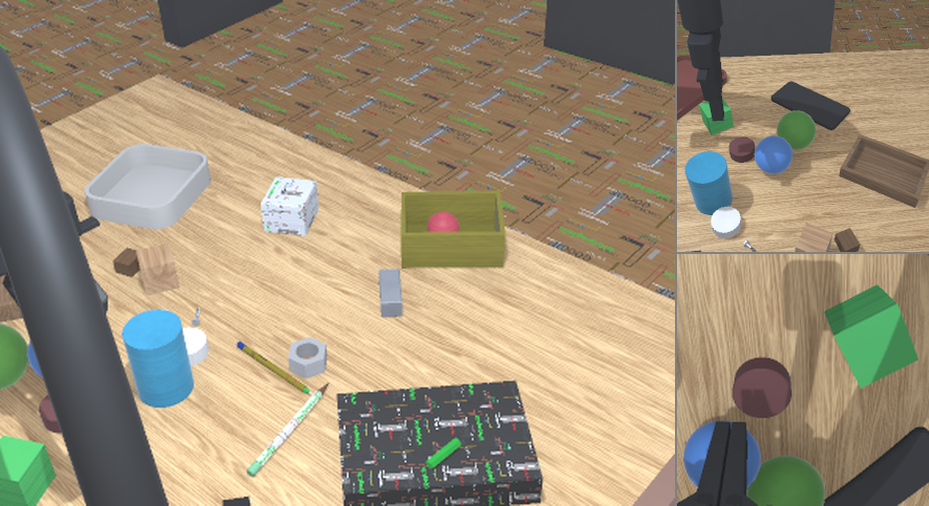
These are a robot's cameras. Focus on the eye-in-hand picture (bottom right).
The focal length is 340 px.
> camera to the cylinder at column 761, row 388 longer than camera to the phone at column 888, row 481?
Nope.
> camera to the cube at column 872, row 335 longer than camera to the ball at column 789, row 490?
Nope.
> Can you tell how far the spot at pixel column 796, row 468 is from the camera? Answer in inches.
Roughly 11.3 inches.
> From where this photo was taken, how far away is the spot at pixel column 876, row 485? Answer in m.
Maybe 0.350 metres.
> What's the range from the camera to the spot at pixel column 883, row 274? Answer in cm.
That's 24.3 centimetres.
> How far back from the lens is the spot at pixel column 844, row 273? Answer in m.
Estimated at 0.241 metres.
